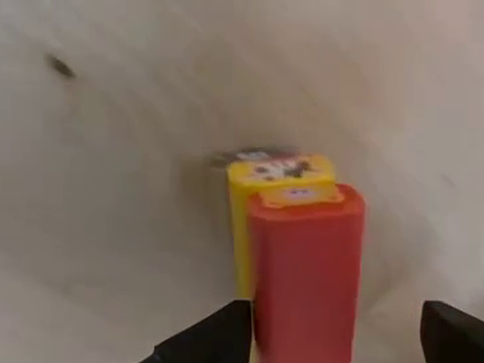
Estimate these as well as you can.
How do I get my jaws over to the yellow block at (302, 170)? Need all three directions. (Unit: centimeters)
1.0 cm left, then 3.4 cm up, then 1.2 cm forward.

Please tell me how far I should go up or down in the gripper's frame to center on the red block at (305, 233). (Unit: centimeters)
2.4 cm up.

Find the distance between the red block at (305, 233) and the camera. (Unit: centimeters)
9.5 cm.

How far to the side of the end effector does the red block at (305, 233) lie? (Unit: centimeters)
1.0 cm left.

